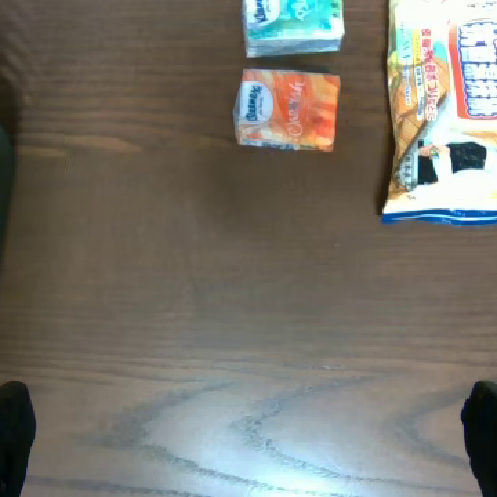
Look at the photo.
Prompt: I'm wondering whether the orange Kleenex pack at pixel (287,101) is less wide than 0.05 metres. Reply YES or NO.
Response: NO.

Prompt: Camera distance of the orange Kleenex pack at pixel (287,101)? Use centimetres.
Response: 32.5

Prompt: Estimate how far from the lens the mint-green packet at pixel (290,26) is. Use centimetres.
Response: 32.9

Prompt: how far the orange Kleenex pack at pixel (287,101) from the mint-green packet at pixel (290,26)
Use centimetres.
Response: 5.7

